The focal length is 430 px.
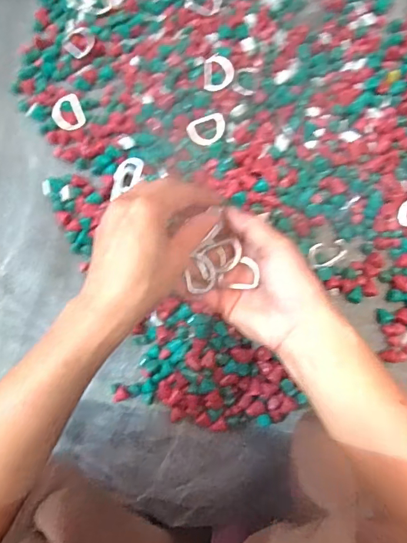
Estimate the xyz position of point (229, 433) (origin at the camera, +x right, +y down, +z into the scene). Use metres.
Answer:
(0.025, 0.162, 0.435)

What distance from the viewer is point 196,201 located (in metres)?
0.319

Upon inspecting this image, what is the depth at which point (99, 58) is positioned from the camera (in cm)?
45.0

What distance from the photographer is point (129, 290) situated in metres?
0.271

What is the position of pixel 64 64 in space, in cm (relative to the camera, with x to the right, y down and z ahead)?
(-14.8, -22.0, 44.8)

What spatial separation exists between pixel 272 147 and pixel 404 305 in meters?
0.204

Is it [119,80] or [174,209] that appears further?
[119,80]

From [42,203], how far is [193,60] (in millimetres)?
213

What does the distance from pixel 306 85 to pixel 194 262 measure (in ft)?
0.761

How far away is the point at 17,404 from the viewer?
0.826 feet

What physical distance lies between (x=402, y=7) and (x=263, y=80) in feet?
0.510

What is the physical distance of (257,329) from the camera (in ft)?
1.065

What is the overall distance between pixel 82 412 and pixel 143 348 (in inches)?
3.63

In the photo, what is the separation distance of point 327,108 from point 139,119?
0.190 meters

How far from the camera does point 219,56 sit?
429mm

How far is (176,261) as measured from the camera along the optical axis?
293mm

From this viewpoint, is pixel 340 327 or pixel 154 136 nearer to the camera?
pixel 340 327

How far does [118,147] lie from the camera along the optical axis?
0.440 m

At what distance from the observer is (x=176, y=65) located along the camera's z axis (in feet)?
1.424

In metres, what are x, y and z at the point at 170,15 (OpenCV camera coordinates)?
(-0.036, -0.270, 0.449)

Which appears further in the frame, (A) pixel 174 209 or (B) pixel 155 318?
(B) pixel 155 318
